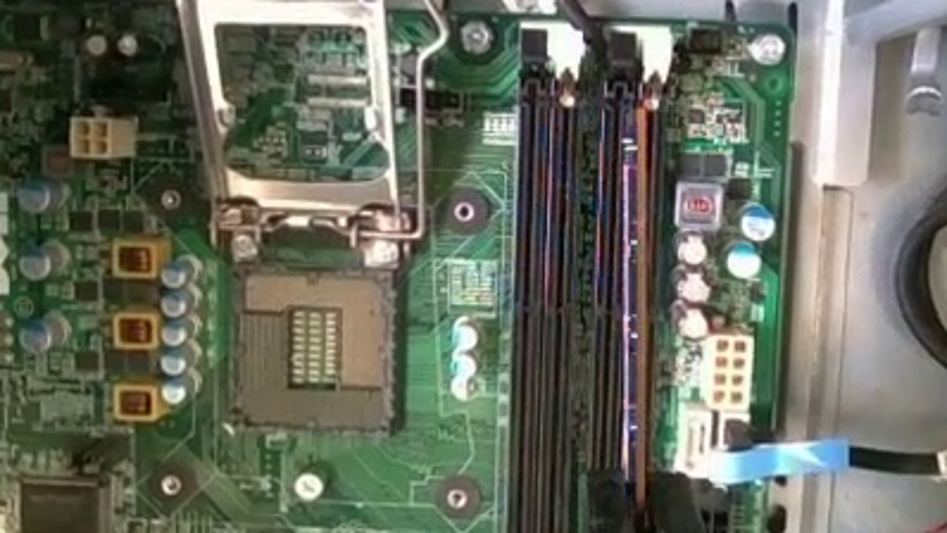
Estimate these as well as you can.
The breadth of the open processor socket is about 1.6 in.
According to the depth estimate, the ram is 9.0 in from the camera.
